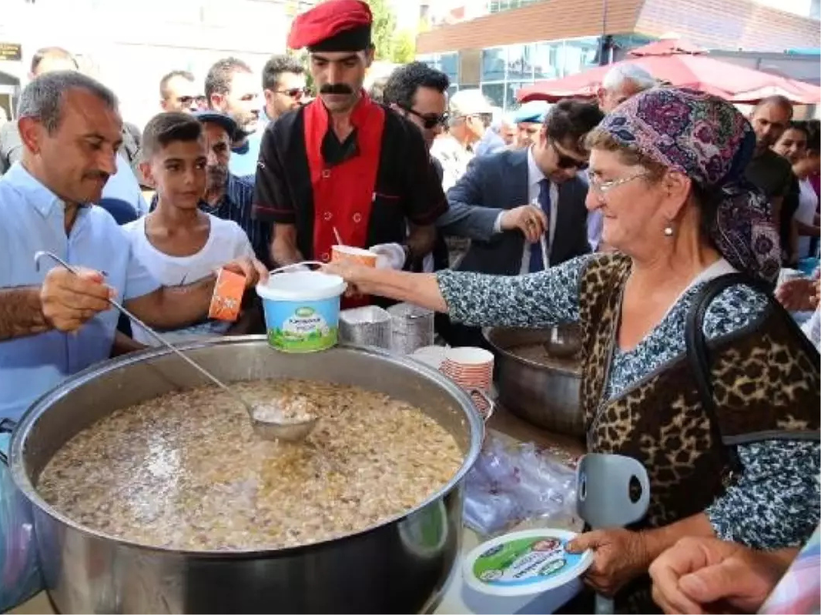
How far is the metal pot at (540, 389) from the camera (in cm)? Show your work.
Edges: (543, 327), (543, 428)
True size ~ 28.2 cm
Size in pixels = 428 - 327 = 101 px
Focal length ~ 670 px
Distance from the camera = focal length * true size / size in pixels = 670 * 28.2 / 101 = 187.1 cm
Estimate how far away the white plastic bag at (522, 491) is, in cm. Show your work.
Edges: (464, 484), (576, 484)
True size ~ 26.3 cm
Size in pixels = 576 - 464 = 112 px
Distance from the camera = focal length * true size / size in pixels = 670 * 26.3 / 112 = 157.3 cm
